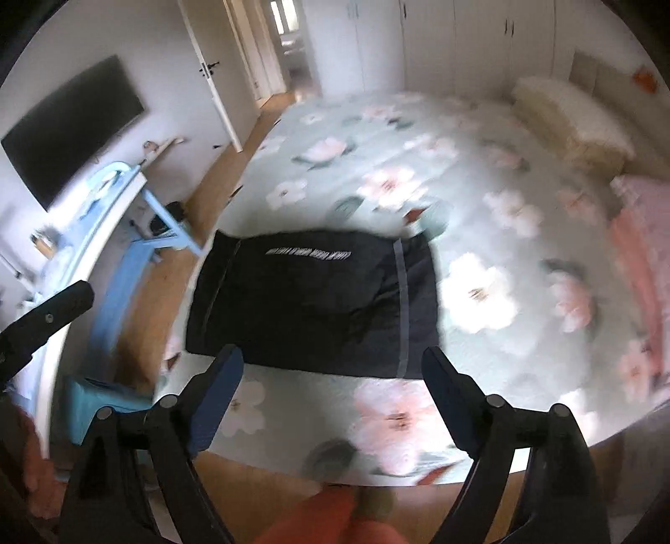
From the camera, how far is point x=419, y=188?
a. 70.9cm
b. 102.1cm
a
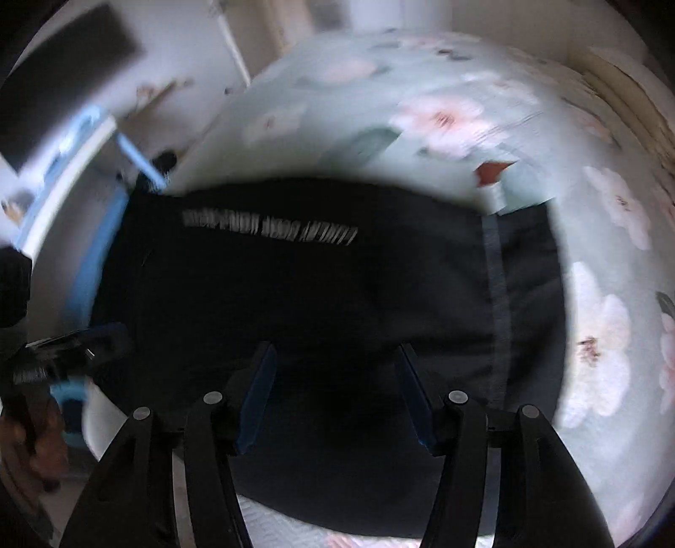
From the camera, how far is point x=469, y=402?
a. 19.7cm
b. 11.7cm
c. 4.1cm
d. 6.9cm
d
